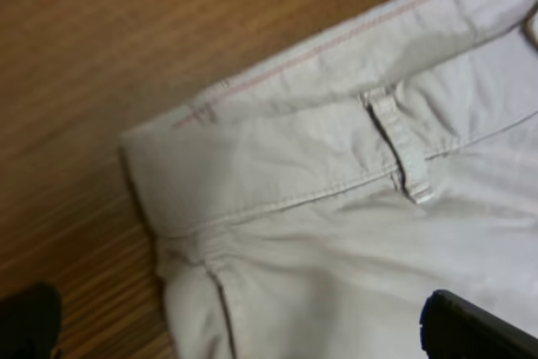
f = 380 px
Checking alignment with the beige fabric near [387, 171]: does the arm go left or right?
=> Easy: right.
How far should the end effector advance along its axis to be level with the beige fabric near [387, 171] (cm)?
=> About 9.0 centimetres.
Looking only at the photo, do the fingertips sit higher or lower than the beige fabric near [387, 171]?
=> In the photo, the fingertips appear lower than the beige fabric near [387, 171].
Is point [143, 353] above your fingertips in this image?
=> No.
